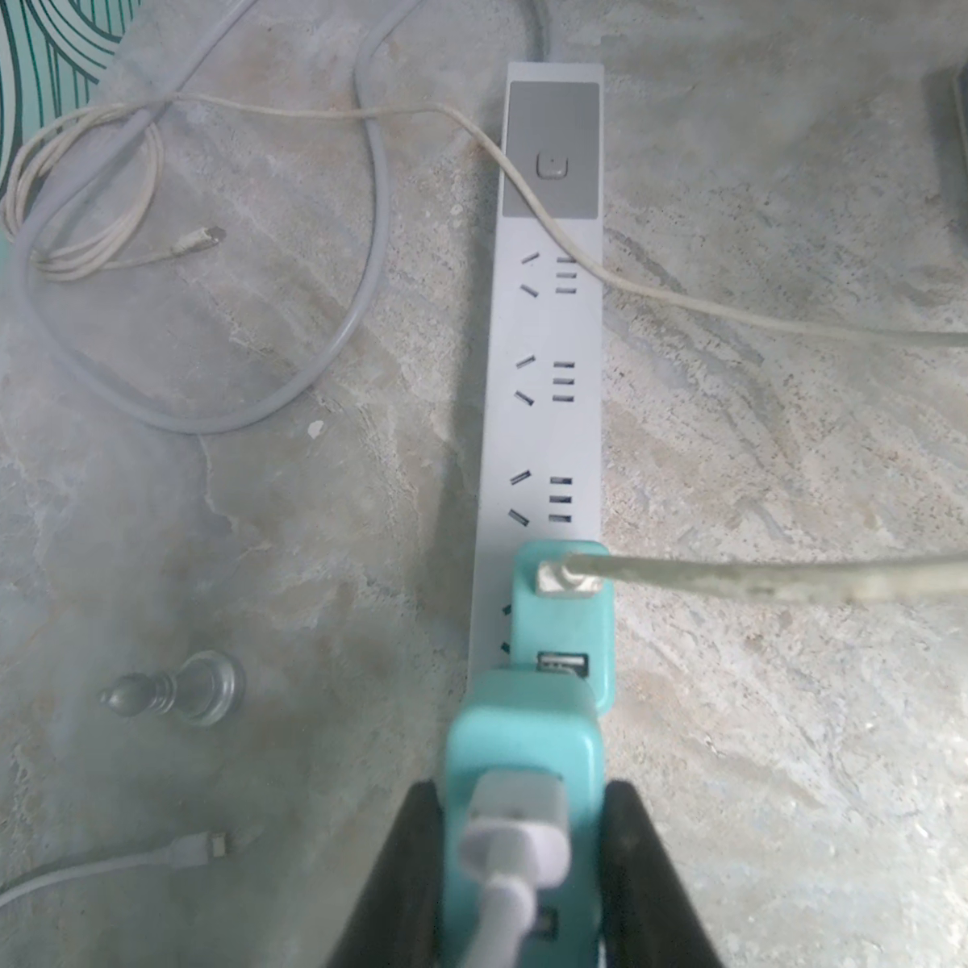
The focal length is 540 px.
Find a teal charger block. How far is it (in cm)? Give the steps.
Location: (580, 633)
Endpoints: (512, 628), (614, 628)
Apparent span = 614 − 512 = 102 px
True span ≈ 2.6 cm
Depth = focal length × true span / apparent span = 540 × 2.6 / 102 = 13.8 cm
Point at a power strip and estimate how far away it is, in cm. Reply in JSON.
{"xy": [542, 452], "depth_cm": 19.5}
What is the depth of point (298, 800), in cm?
21.6
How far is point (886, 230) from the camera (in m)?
0.22
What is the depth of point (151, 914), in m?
0.22
